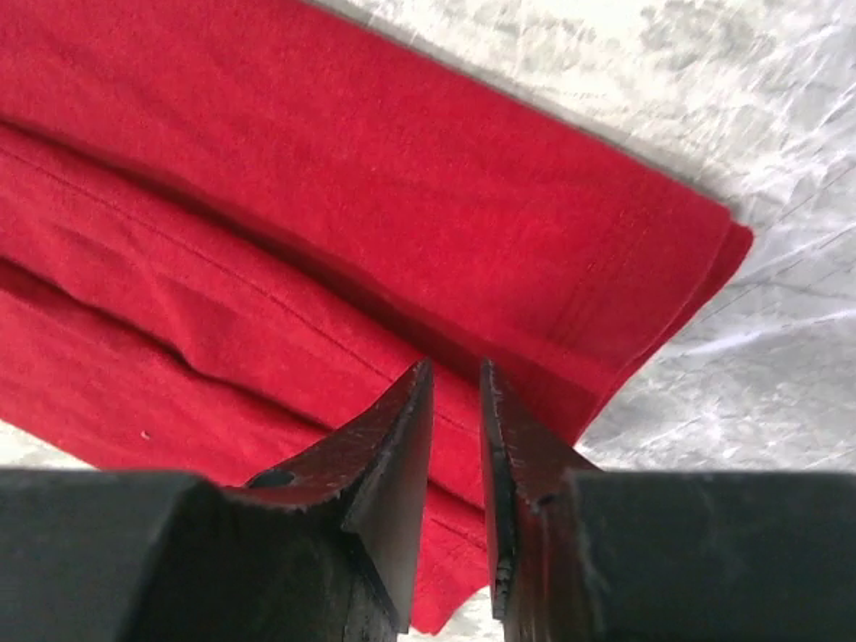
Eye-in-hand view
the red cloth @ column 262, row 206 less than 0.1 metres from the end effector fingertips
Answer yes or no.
Yes
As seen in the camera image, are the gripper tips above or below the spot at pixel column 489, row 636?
Above
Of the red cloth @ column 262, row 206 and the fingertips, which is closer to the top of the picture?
The red cloth @ column 262, row 206
